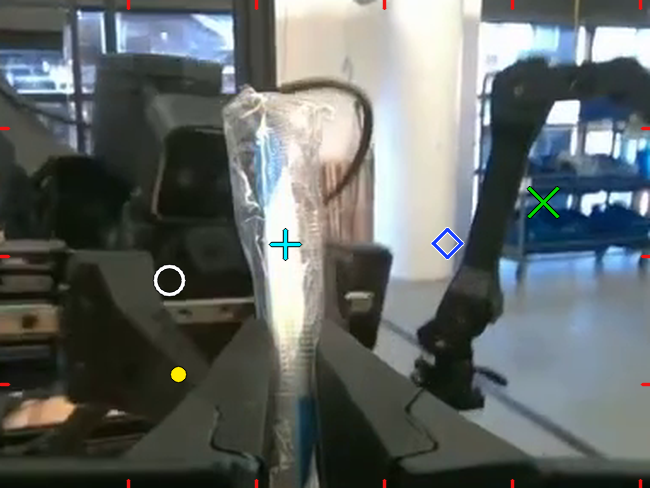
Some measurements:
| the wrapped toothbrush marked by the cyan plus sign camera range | 11 cm |
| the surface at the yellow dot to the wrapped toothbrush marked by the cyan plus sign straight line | 7 cm |
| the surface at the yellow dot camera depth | 16 cm |
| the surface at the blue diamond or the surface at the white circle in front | the surface at the white circle |
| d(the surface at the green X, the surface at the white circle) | 506 cm |
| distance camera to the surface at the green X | 491 cm |
